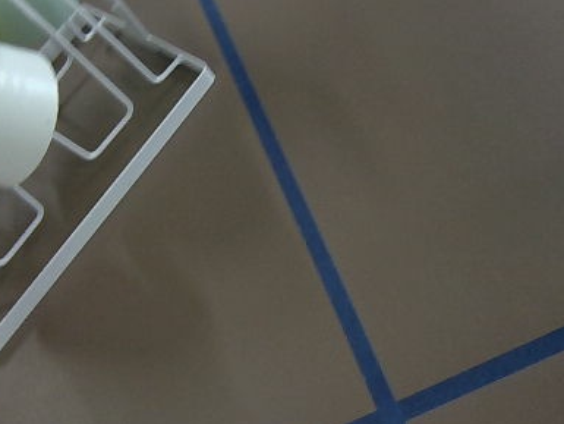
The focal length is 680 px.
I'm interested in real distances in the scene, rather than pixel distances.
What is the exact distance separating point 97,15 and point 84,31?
0.58 inches

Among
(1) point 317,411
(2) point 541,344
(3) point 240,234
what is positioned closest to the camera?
(2) point 541,344

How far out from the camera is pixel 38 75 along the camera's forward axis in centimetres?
34.3

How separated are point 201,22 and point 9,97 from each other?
168 mm

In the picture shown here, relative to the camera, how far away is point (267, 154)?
1.323 feet

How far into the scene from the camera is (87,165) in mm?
438

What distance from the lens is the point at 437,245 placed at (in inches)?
13.80

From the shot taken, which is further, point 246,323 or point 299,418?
point 246,323

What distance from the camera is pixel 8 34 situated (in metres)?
0.370

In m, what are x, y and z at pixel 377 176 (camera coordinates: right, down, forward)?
(0.053, -0.020, 0.376)

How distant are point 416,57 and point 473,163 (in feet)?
0.257

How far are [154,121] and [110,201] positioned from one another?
0.190ft

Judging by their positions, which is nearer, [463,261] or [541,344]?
[541,344]

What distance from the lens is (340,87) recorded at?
16.01 inches

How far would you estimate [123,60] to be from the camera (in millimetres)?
456

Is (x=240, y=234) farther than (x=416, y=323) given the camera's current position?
Yes

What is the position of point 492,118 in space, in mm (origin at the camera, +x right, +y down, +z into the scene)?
(116, -51, 368)

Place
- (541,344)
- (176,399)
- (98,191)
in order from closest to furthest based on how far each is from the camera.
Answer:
(541,344) < (176,399) < (98,191)

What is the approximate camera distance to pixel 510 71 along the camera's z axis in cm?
37.6

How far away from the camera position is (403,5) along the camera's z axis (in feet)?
1.365

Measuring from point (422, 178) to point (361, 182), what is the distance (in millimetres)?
34

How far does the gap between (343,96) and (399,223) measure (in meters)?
0.090

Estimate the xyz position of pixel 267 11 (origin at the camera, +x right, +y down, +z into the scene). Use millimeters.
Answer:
(-10, -133, 447)
